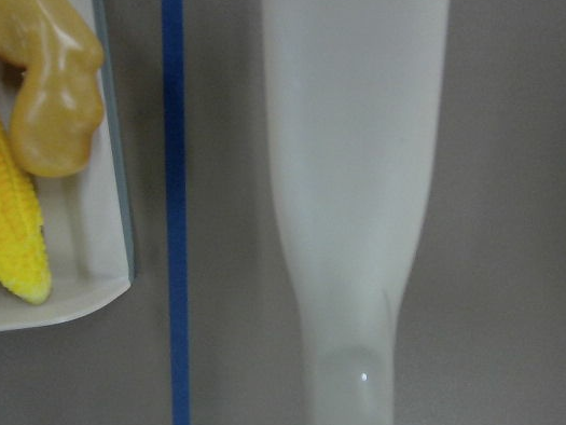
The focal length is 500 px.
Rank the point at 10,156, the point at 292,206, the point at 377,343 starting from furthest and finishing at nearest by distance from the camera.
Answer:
the point at 10,156 > the point at 292,206 > the point at 377,343

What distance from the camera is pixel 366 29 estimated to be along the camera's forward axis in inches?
5.65

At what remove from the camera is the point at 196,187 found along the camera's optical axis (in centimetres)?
26.3

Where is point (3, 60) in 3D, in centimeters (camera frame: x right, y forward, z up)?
(-12.2, 22.2, 6.6)

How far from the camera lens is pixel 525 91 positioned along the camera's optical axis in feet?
0.86

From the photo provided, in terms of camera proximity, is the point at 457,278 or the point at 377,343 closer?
the point at 377,343

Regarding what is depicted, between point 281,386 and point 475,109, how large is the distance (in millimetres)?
192

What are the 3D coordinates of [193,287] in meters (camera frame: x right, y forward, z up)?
(-0.049, 0.276, -0.041)

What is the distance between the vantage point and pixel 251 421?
0.984 ft

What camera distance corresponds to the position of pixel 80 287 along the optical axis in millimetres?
262

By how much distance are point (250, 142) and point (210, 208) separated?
0.04 m

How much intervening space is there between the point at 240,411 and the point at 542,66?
0.26 m

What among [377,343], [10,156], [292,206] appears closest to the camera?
[377,343]

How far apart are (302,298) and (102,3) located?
7.07 inches

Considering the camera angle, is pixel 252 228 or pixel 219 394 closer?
pixel 252 228

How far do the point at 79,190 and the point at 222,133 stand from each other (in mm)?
77

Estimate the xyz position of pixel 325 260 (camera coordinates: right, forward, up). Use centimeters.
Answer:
(1.2, 13.8, -1.3)

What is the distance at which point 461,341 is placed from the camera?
29.7cm

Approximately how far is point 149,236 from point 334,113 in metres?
0.15

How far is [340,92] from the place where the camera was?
0.14m

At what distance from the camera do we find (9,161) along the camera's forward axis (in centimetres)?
22.5

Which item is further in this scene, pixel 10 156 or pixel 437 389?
pixel 437 389

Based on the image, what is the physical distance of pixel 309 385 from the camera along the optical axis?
0.11 metres
